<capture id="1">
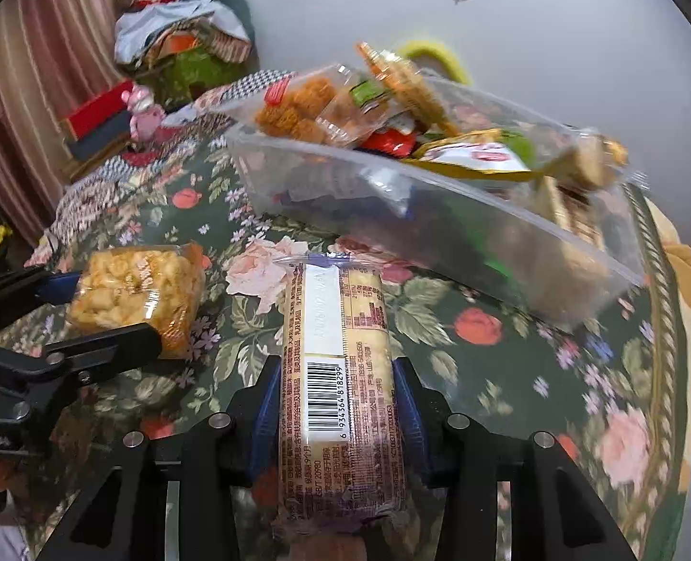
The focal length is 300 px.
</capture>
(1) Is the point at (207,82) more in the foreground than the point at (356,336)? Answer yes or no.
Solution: no
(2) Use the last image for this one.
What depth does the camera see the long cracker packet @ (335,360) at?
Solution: Its depth is about 11.0 centimeters.
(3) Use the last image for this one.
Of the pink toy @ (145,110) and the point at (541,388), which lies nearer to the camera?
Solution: Closer: the point at (541,388)
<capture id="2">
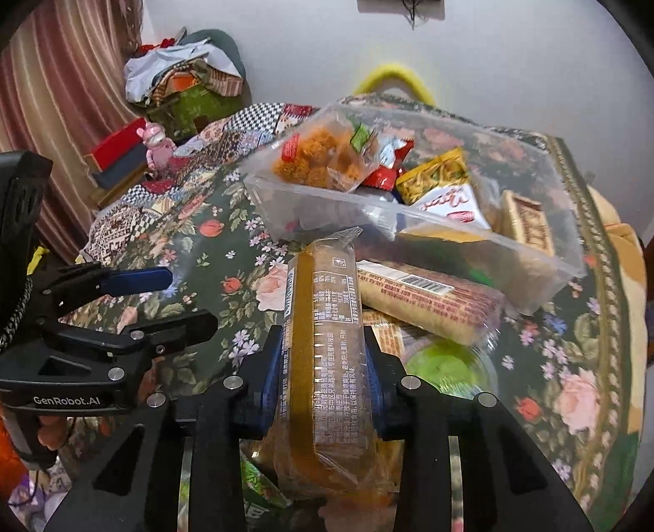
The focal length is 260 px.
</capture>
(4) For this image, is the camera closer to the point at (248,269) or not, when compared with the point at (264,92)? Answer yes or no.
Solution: yes
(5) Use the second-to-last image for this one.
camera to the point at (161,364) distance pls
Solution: Approximately 14.6 centimeters.
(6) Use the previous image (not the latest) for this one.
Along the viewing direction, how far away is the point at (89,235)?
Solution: It's roughly 28.0 centimeters from the lens.
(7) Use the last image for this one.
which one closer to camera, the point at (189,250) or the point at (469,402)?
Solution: Pretty sure it's the point at (469,402).
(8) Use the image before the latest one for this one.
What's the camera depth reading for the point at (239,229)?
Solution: 21.8 centimeters or so.
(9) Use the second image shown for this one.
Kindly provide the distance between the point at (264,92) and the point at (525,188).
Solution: The distance is about 157.0 centimeters.
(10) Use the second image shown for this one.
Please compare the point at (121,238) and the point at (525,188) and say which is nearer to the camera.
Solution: Pretty sure it's the point at (525,188).
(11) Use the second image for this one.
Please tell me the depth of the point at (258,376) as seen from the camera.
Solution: The camera is 7.8 centimeters from the point at (258,376).
